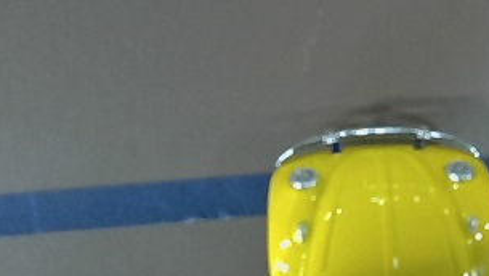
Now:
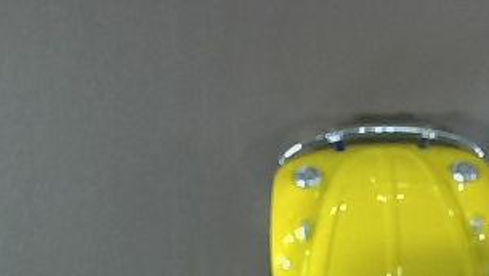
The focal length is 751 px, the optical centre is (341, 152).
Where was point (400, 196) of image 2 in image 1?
moved
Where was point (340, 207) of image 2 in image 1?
moved
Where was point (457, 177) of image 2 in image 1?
moved
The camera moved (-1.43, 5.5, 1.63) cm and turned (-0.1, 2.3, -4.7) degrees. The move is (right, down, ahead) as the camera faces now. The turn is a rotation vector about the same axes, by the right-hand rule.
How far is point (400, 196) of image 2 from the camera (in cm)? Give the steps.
Match in image 1: it moved, so can't triangulate
Estimated depth ≈ 14.2 cm
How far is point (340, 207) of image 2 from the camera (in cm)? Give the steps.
Match in image 1: it moved, so can't triangulate
Estimated depth ≈ 14.2 cm
